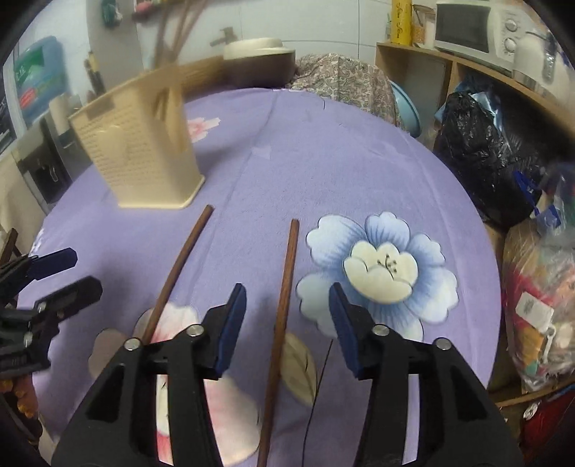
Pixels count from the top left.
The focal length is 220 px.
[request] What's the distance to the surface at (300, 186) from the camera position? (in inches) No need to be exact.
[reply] Approx. 9in.
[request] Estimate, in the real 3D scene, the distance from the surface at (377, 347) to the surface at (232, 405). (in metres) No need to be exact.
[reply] Approx. 0.11m.
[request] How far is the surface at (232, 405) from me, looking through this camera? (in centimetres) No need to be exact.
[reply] Approx. 11cm.
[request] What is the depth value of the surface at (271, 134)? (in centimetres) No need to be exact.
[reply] Approx. 33cm.
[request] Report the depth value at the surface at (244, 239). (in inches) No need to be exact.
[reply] Approx. 8in.
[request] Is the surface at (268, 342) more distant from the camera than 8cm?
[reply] Yes.
